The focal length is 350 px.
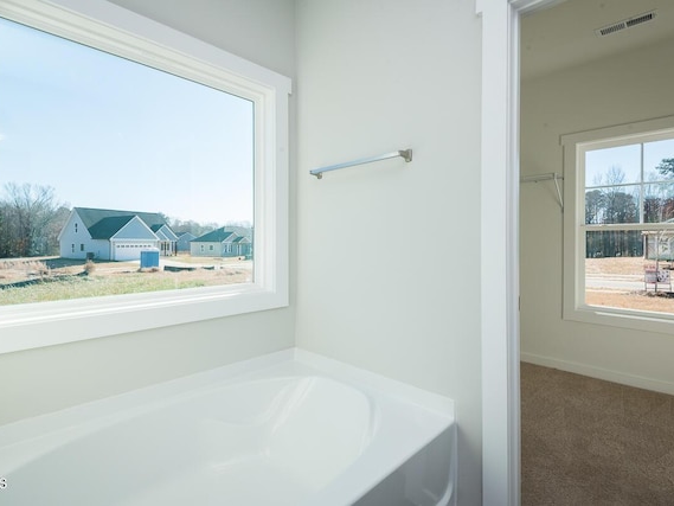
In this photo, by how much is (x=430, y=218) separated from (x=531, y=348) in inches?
105

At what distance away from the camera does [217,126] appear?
187 centimetres

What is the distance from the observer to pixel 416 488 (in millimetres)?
1190

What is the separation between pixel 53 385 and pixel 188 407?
1.63ft

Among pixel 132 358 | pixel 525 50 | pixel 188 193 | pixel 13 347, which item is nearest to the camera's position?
pixel 13 347

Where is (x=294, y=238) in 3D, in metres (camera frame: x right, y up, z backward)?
(-0.25, 0.08, -2.05)

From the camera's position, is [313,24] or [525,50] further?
[525,50]

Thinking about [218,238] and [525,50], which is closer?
[218,238]

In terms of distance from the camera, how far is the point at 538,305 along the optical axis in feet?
10.8

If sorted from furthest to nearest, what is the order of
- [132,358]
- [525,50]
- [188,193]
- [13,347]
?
[525,50]
[188,193]
[132,358]
[13,347]

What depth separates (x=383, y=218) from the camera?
161cm

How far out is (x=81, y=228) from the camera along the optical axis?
58.3 inches

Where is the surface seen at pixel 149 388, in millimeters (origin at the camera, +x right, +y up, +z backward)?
(-813, -588, -1539)

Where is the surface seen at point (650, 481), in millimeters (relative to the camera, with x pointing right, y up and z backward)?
(1576, -1146, -1705)

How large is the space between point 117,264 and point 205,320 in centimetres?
46

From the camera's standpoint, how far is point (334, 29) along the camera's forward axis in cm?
182

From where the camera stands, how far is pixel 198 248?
1.82 meters

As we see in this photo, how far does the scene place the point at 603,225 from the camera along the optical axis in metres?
2.96

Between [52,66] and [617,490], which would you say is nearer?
[52,66]

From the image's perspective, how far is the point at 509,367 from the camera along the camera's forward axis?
1.23 m

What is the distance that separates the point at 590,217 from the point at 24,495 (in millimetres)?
3934

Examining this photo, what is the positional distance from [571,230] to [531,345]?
1162 millimetres

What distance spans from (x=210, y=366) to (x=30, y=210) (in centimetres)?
98
